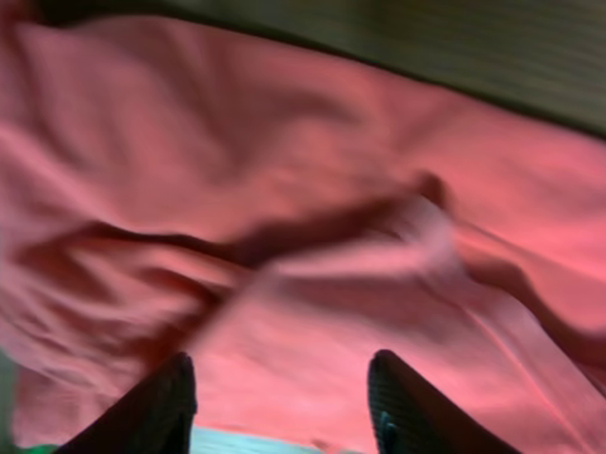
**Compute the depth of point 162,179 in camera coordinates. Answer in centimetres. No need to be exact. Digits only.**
16

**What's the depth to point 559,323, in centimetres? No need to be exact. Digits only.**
20

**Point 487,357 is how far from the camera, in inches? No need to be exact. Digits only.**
7

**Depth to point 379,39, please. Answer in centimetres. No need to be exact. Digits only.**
14

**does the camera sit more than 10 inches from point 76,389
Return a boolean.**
False

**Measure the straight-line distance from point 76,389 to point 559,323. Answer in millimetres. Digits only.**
236

